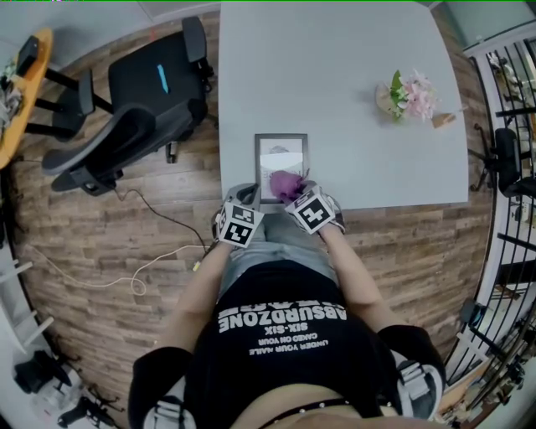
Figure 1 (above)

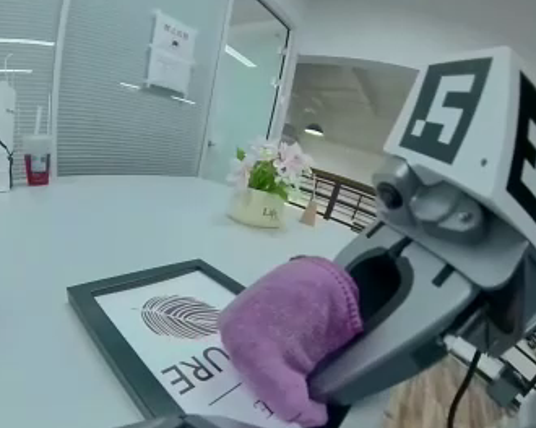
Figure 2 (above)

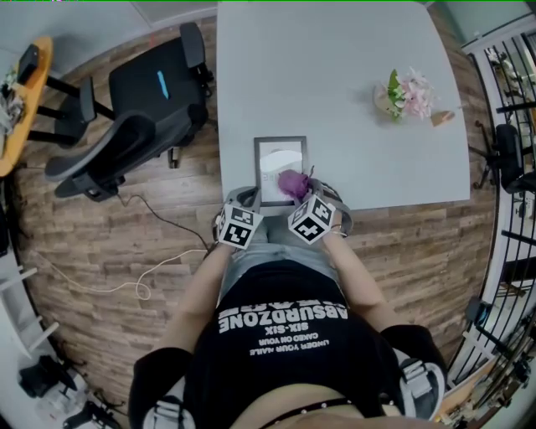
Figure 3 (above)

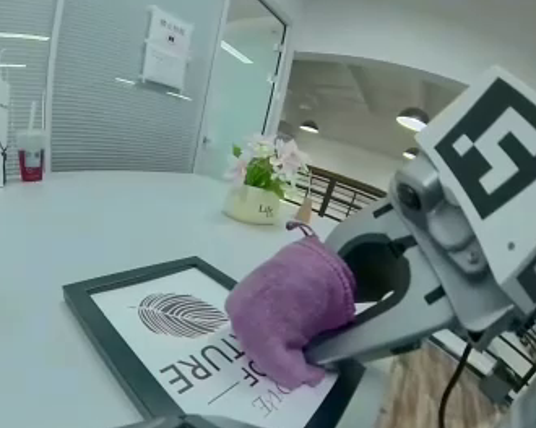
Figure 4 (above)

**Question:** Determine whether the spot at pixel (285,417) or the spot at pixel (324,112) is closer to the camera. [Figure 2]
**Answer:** spot at pixel (285,417)

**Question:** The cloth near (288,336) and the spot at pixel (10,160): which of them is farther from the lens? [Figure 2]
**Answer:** spot at pixel (10,160)

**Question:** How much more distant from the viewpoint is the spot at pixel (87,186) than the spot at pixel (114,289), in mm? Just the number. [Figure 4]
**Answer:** 367

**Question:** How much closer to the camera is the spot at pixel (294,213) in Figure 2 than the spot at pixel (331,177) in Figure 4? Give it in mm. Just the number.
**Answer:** 1832

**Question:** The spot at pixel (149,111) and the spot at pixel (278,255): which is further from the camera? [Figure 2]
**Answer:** spot at pixel (149,111)

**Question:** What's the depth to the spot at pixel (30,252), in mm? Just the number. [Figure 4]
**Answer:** 188

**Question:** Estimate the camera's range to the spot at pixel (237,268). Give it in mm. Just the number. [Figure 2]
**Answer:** 311

